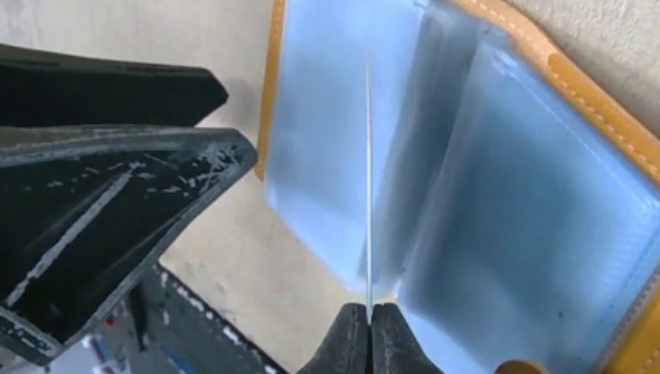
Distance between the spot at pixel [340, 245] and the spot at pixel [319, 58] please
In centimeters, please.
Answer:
~5.3 centimeters
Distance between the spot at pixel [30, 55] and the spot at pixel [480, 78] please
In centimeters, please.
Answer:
~14.8 centimeters
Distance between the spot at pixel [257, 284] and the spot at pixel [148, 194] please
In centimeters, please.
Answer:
~11.5 centimeters
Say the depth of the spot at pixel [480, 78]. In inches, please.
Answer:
The camera is 6.0 inches from the spot at pixel [480, 78].
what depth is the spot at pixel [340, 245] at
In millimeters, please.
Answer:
Close to 196 millimeters.
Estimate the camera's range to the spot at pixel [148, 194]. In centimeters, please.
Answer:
Depth: 19.9 centimeters.
